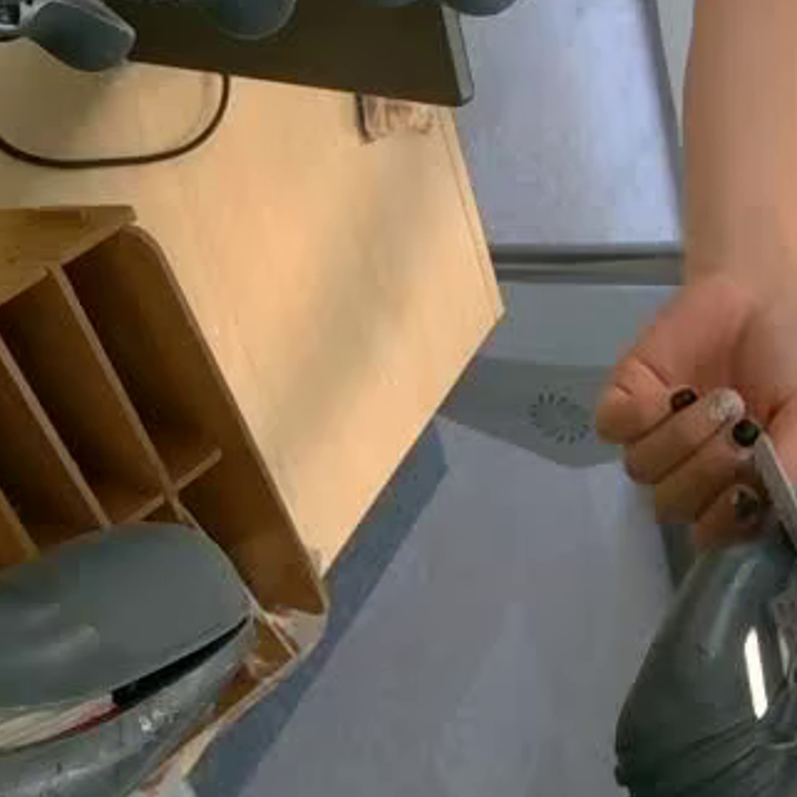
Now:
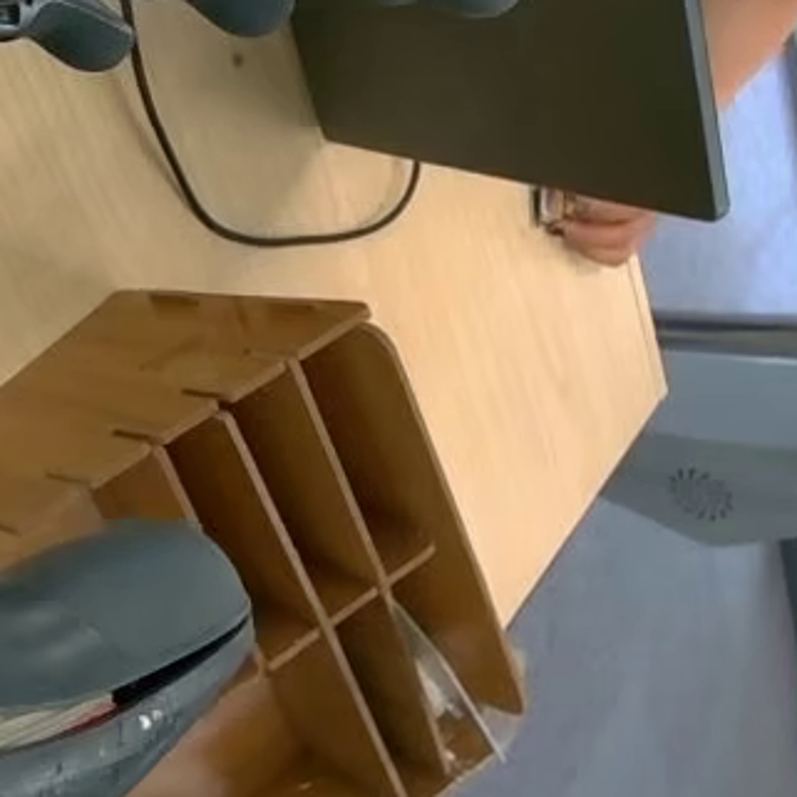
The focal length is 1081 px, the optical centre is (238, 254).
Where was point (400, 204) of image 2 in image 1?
[211, 124]
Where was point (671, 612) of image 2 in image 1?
[548, 536]
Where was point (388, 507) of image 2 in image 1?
[169, 413]
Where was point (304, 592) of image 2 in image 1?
[85, 501]
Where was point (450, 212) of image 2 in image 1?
[265, 131]
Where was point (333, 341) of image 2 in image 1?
[97, 244]
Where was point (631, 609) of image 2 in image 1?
[509, 536]
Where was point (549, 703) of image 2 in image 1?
[431, 630]
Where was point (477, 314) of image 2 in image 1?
[300, 236]
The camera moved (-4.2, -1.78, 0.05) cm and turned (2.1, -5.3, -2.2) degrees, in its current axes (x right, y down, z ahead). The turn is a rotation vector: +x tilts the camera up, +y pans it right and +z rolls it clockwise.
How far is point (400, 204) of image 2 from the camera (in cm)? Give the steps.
In image 1: (211, 124)
Lens distortion: small
Without the rotation = (211, 124) rotated by (-2.1, 5.3, 2.2) degrees = (315, 165)
Disparity in x = 315 - 400 = -85 px
Pixels from centre = 315 - 238 = 77 px
Depth = (focal length × move right - pixels from centre × move ahead) / disparity = (1081 × (-4.2) - 77 × 0.05) / (-85) = (-4540.2 - 3.85) / (-85) = -4544.05 / (-85) = 53.5 cm
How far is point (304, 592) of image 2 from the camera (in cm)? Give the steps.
In image 1: (85, 501)
Lens distortion: small
Without the rotation = (85, 501) rotated by (-2.1, 5.3, 2.2) degrees = (175, 536)
Disparity in x = 175 - 304 = -129 px
Pixels from centre = 175 - 238 = -63 px
Depth = (focal length × move right - pixels from centre × move ahead) / disparity = (1081 × (-4.2) - (-63) × 0.05) / (-129) = (-4540.2 - (-3.15)) / (-129) = -4537.05 / (-129) = 35.2 cm
